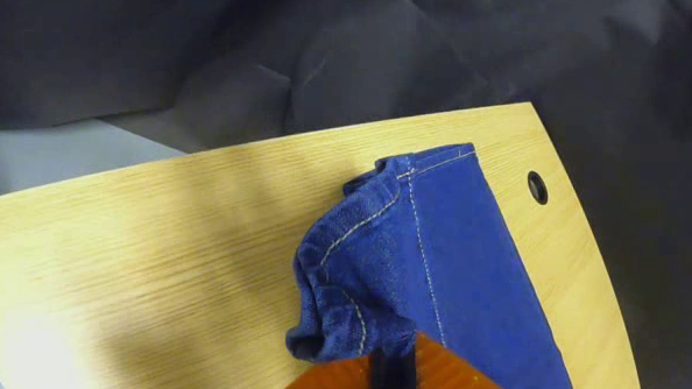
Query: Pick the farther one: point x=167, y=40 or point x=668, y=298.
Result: point x=167, y=40
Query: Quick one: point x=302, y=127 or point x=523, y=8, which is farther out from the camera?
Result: point x=302, y=127
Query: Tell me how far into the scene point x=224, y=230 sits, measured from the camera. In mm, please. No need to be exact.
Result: 252 mm
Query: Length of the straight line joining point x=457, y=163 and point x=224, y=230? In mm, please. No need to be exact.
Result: 275 mm
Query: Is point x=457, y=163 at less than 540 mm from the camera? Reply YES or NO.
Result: YES
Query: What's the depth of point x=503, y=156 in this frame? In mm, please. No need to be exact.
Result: 503 mm
